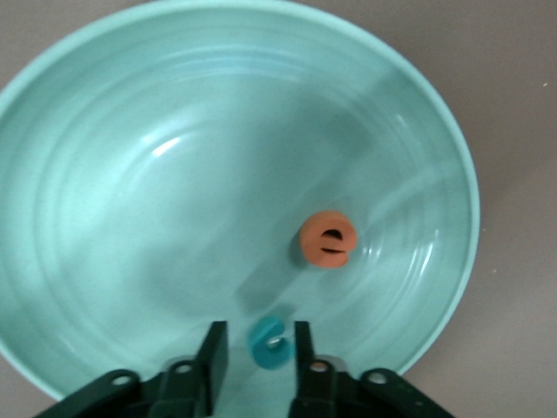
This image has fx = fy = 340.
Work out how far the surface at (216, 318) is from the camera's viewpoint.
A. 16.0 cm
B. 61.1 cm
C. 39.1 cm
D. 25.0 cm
A.
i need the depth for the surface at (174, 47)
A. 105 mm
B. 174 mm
A.
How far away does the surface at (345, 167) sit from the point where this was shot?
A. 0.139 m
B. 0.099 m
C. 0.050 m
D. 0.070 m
A.
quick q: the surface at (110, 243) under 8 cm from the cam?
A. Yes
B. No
B.
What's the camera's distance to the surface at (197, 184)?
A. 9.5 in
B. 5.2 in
B.
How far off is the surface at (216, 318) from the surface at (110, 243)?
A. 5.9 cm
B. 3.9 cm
A.
